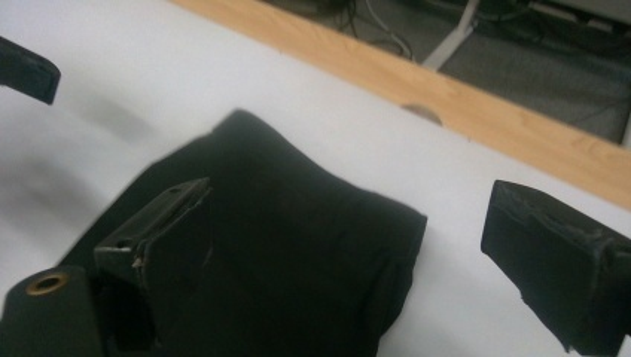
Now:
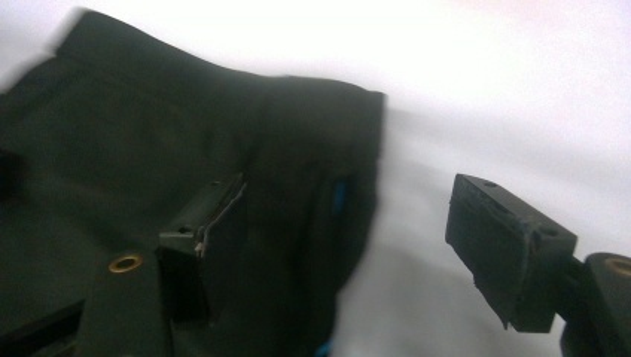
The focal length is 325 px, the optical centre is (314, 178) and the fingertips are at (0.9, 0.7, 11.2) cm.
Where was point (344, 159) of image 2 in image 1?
[402, 251]
